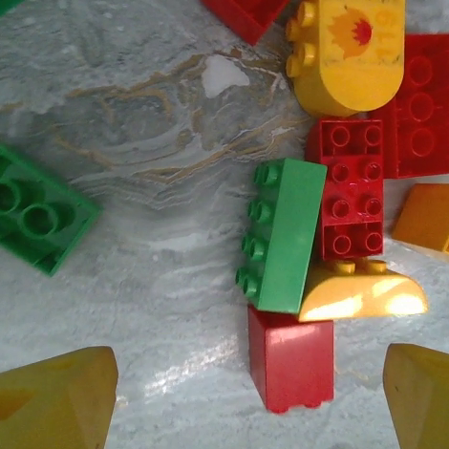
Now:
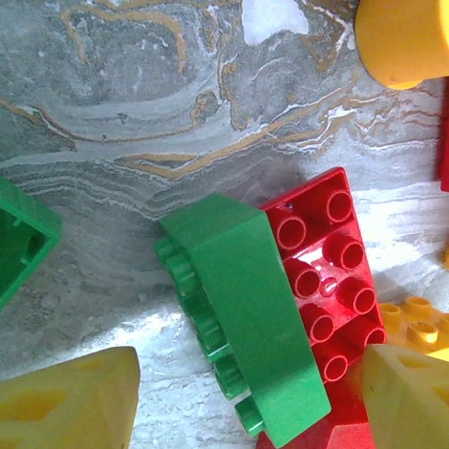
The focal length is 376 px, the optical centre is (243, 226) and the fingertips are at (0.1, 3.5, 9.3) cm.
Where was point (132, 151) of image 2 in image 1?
[142, 168]
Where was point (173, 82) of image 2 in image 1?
[163, 126]
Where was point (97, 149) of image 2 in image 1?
[123, 169]
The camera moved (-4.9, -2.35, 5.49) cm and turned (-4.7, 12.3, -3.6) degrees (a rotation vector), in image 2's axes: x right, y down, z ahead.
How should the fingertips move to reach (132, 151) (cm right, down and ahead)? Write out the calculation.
Same point in image 1: (142, 168)
Lens distortion: small
Without the rotation = (142, 168) rotated by (4.7, -12.3, 3.6) degrees = (51, 120)
Disparity in x = 51 − 132 = -81 px
Pixels from centre = 51 − 243 = -192 px
Depth = (focal length × move right − pixels from centre × move ahead) ÷ disparity = (376 × (-4.9) − (-192) × 5.49) ÷ (-81) = (-1842.4 − (-1054.08)) ÷ (-81) = -788.32 ÷ (-81) = 9.7 cm
Right of the camera = (x − centre x) × depth ÷ focal length = (132 − 243) × 9.7 ÷ 376 = -2.9 cm
Down from the camera = (y − centre y) × depth ÷ focal length = (151 − 226) × 9.7 ÷ 376 = -1.9 cm
From the fingertips = (right, down, depth) − fingertips = (-2.9, -1.9, 9.7) − (0.1, 3.5, 9.3) = (-3.0, -5.4, 0.4) cm
If I closed now, would that point be between the fingertips? no
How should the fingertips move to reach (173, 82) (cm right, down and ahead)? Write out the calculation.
Same point in image 1: (163, 126)
Lens distortion: small
Without the rotation = (163, 126) rotated by (4.7, -12.3, 3.6) degrees = (78, 75)
Disparity in x = 78 − 173 = -95 px
Pixels from centre = 78 − 243 = -165 px
Depth = (focal length × move right − pixels from centre × move ahead) ÷ disparity = (376 × (-4.9) − (-165) × 5.49) ÷ (-95) = (-1842.4 − (-905.85)) ÷ (-95) = -936.55 ÷ (-95) = 9.9 cm
Right of the camera = (x − centre x) × depth ÷ focal length = (173 − 243) × 9.9 ÷ 376 = -1.8 cm
Down from the camera = (y − centre y) × depth ÷ focal length = (82 − 226) × 9.9 ÷ 376 = -3.8 cm
From the fingertips = (right, down, depth) − fingertips = (-1.8, -3.8, 9.9) − (0.1, 3.5, 9.3) = (-1.9, -7.3, 0.6) cm
If I closed now, would that point be between the fingertips? no
